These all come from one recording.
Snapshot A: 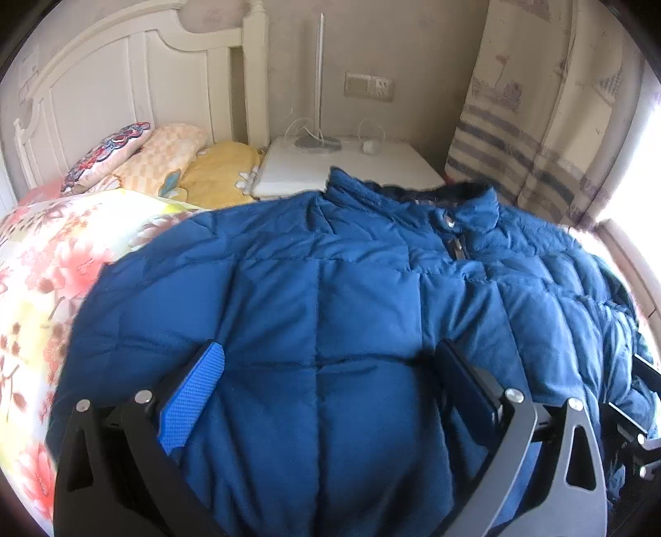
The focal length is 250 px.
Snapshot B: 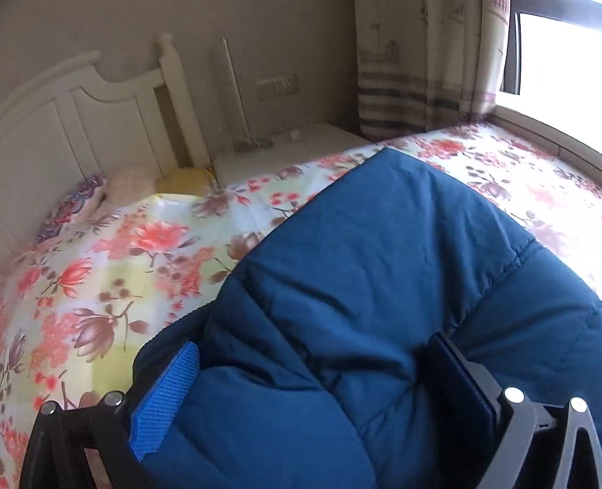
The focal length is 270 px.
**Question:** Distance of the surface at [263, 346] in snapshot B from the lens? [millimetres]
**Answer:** 97

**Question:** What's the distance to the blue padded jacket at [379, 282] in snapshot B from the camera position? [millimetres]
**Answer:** 115

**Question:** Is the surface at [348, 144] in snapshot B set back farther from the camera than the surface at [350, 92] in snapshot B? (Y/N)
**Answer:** N

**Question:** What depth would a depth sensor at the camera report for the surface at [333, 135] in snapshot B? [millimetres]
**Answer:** 989

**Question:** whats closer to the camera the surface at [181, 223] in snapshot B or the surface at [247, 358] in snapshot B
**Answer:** surface at [247, 358] in snapshot B

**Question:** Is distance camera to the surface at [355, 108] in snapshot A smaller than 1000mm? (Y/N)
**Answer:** Y

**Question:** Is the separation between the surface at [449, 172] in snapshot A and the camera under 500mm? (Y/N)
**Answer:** N

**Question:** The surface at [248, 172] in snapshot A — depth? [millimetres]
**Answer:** 667

